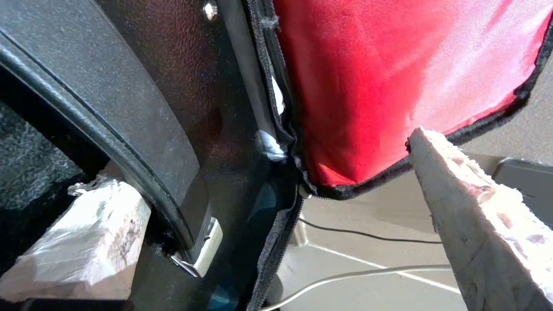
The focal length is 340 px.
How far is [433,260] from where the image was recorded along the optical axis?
522 millimetres

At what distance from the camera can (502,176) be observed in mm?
337

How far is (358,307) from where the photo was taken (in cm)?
66.4

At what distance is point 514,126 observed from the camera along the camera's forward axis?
29.3 centimetres

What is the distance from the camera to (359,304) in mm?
666

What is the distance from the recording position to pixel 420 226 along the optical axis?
1.515 feet
